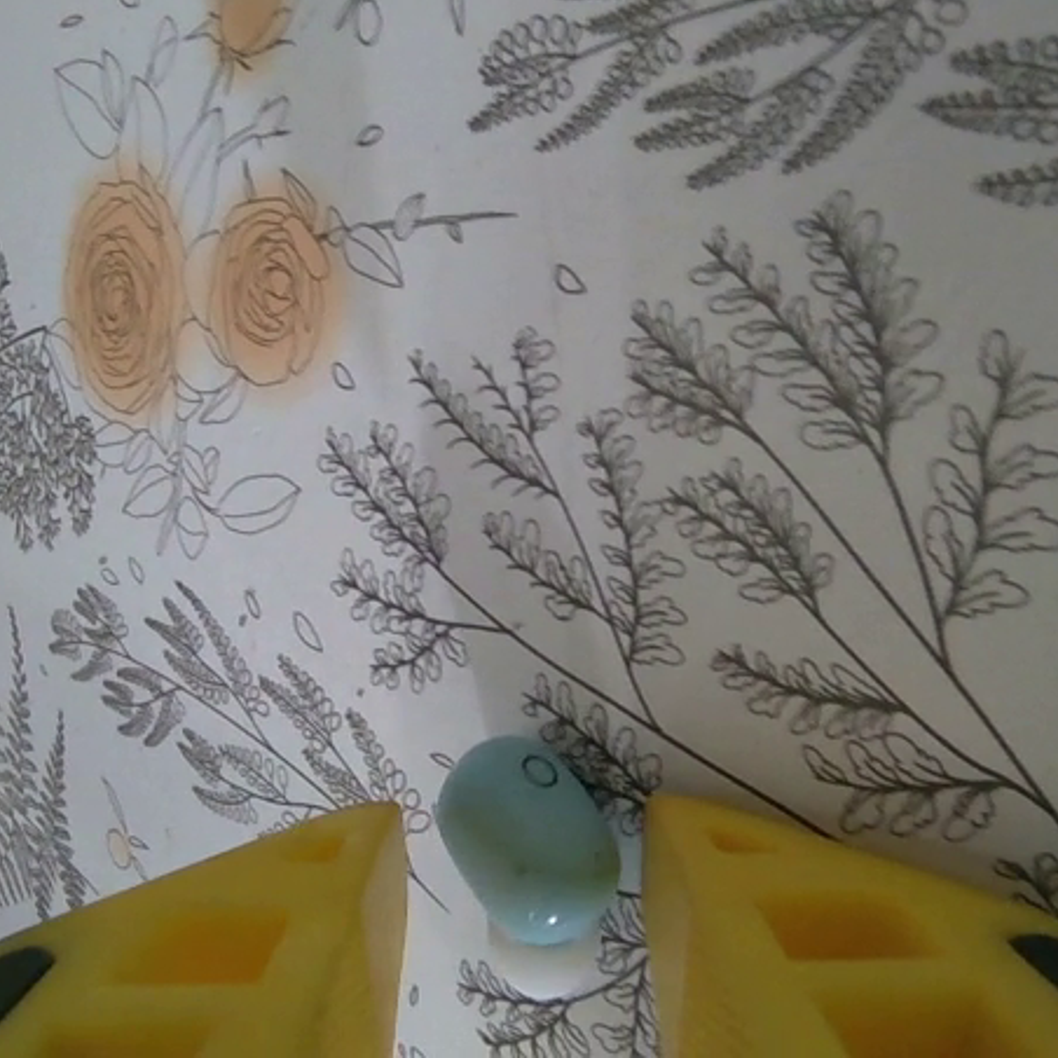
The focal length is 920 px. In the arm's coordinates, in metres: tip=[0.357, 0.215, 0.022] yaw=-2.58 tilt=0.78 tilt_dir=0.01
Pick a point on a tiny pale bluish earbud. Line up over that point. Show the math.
Tiny pale bluish earbud: at (527, 836)
Spot straight below the gripper: (528, 843)
Error right in the image ≈ 0.000 m
Error up in the image ≈ 0.000 m
Image right, in the arm's axes = (cos(yaw), sin(yaw)) = (cos(-2.58), sin(-2.58)) = (-0.846, -0.533)
Image up, in the arm's axes = (-sin(yaw), cos(yaw)) = (0.533, -0.846)
Move = error right × image right + error up × image up = 0.000 × (-0.846, -0.533) + 0.000 × (0.533, -0.846) = (0.000, 0.000) m
New position = tip + move = (0.357, 0.215) + (0.000, 0.000) = (0.357, 0.215) m
Length of the move = √(0.000² + 0.000²) = 0.000 m
Lined up already (within 0.02 m)? 0.000 < 0.02, so yes
